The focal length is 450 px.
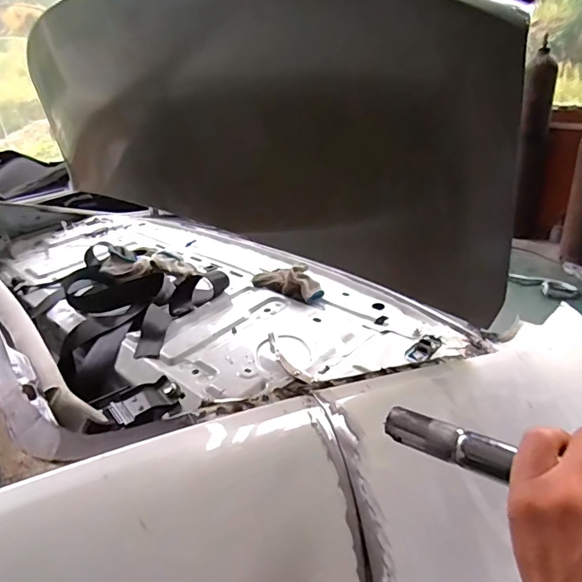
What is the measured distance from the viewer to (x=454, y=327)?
2.365 feet

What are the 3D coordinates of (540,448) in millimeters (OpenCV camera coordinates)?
(135, 85, 246)

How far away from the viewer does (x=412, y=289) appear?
24.49 inches

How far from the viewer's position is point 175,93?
125.5 cm

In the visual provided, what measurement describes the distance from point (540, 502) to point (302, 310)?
1.964 ft

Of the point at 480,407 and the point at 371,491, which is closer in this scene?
the point at 371,491

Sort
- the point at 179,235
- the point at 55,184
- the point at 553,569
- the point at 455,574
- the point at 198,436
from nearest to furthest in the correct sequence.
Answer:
1. the point at 553,569
2. the point at 198,436
3. the point at 455,574
4. the point at 179,235
5. the point at 55,184

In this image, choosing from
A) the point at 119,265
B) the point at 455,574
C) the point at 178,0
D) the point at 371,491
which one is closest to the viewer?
the point at 371,491

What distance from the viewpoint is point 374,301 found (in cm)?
82.2

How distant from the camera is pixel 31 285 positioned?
1025 millimetres

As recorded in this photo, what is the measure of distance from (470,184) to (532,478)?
36.2 centimetres

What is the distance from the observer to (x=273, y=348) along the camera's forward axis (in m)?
0.697

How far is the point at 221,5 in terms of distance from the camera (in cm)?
120.6

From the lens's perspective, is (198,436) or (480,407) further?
(480,407)

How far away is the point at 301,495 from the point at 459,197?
1.238ft

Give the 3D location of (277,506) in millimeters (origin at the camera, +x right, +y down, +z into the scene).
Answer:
(-9, 147, 313)

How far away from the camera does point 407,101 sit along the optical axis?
1.702ft

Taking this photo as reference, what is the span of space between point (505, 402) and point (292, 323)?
13.42 inches

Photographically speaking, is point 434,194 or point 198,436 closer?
point 198,436

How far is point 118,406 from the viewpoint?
0.631 meters

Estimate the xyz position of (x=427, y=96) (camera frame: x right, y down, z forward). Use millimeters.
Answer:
(153, -217, 501)

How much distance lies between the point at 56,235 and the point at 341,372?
0.988 m

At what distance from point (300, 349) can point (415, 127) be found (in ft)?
1.161
